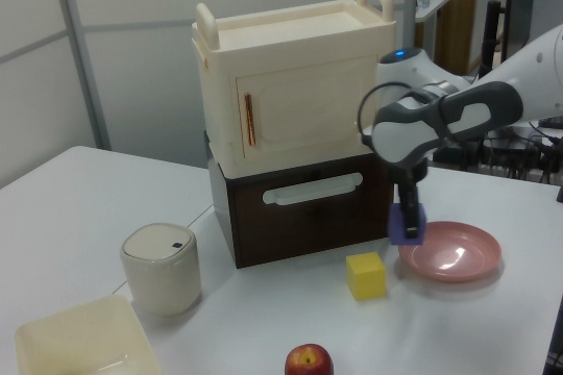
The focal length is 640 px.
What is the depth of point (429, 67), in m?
0.989
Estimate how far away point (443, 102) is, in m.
0.854
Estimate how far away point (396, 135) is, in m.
0.928
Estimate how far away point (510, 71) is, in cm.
78.6
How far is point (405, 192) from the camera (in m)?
1.133
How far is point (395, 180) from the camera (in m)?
1.129
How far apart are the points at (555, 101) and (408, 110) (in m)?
0.206
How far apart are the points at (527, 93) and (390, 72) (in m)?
0.269
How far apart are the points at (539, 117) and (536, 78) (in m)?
0.054
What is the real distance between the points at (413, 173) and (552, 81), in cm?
37.2
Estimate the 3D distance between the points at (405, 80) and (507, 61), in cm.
21.6
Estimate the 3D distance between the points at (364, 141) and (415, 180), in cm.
11.6
